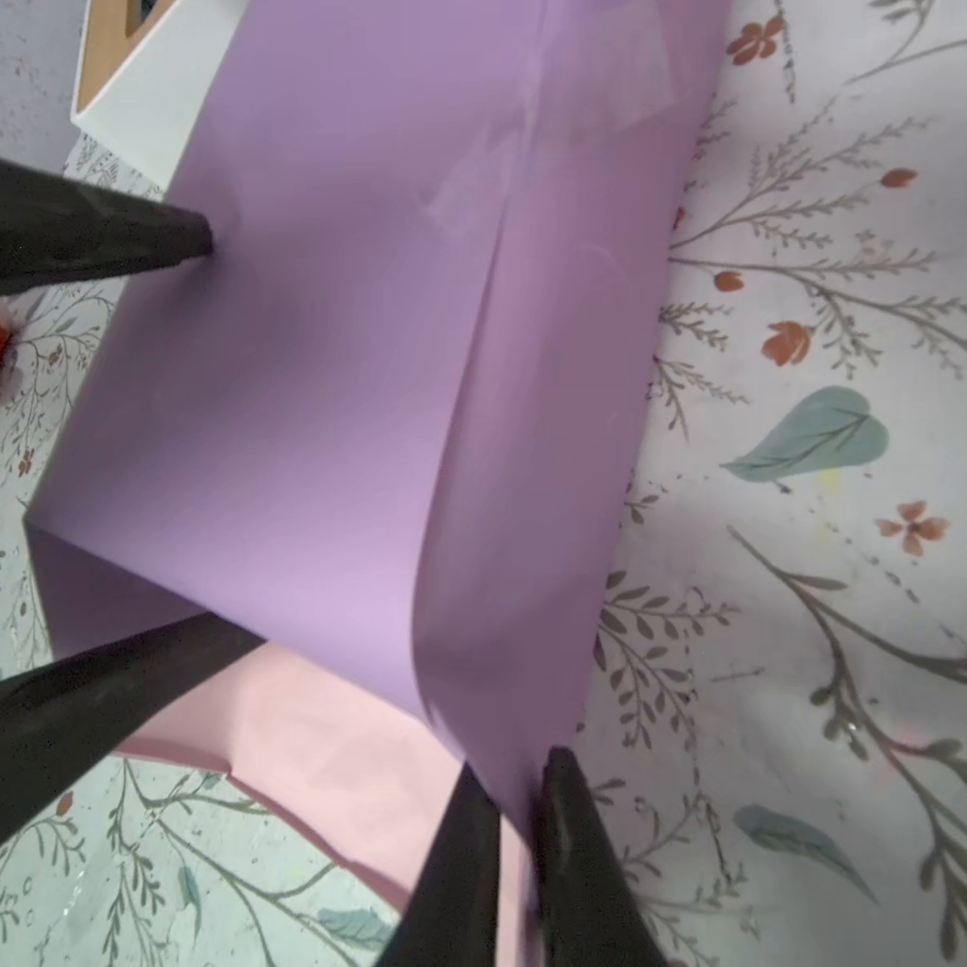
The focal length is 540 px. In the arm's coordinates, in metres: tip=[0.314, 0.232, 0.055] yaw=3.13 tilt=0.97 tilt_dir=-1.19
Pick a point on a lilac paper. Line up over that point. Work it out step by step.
Lilac paper: pixel (367, 313)
Where the gripper would land: (605, 768)
Gap right in the picture ≈ -0.005 m
Gap up in the picture ≈ 0.066 m
Picture right, in the arm's axes = (cos(yaw), sin(yaw)) = (cos(3.13), sin(3.13)) = (-1.000, 0.012)
Picture up, in the arm's axes = (-sin(yaw), cos(yaw)) = (-0.012, -1.000)
Move = gap right × picture right + gap up × picture up = -0.005 × (-1.000, 0.012) + 0.066 × (-0.012, -1.000) = (0.004, -0.066) m
Target = tip + move = (0.314, 0.232) + (0.004, -0.066) = (0.318, 0.166) m
Distance to move = √(0.004² + (-0.066)²) = 0.066 m
Lined up before moving (within 0.02 m)? 0.066 ≥ 0.02, so no
